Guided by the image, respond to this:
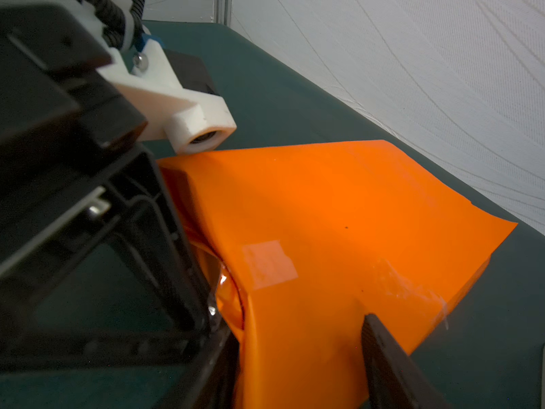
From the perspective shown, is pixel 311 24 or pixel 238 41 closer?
pixel 311 24

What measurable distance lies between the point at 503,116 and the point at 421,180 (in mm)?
246

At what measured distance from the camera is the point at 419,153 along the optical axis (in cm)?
41.0

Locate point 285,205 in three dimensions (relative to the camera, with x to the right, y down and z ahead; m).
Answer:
(0.009, 0.000, 0.138)

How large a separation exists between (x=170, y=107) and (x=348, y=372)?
0.439ft

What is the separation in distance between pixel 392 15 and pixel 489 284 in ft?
1.30

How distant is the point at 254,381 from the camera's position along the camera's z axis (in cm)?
8.1

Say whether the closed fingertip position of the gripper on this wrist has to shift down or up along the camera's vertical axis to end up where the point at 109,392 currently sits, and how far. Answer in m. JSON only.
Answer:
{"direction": "down", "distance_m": 0.044}

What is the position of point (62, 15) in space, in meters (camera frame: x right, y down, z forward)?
(-0.068, -0.058, 0.080)

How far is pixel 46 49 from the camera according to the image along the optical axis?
7.1 centimetres

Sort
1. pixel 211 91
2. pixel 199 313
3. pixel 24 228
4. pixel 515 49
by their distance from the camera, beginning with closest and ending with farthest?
1. pixel 24 228
2. pixel 199 313
3. pixel 211 91
4. pixel 515 49

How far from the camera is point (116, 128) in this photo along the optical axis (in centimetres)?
8.1

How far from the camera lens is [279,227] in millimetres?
127

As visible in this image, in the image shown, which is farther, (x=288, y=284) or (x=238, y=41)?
(x=238, y=41)

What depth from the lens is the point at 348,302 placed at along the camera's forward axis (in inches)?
4.31

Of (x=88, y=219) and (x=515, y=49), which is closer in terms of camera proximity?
(x=88, y=219)

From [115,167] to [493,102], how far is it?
0.47 metres

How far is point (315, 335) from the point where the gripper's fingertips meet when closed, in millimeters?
10

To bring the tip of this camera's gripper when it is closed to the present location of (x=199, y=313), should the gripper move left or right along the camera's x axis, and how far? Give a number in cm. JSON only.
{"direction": "left", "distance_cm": 3.8}

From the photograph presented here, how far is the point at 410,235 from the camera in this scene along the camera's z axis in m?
0.16

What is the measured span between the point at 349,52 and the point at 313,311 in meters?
0.47

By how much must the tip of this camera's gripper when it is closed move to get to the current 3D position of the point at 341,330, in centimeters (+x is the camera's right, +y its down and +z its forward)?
(2.2, 0.3, 0.5)

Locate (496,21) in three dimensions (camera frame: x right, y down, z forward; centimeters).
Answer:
(30.4, -23.2, 27.9)

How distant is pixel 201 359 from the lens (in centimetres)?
7.7

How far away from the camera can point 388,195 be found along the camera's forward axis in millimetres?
181

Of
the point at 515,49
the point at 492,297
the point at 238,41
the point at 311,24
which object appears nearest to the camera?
the point at 492,297

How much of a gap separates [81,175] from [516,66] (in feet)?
1.57
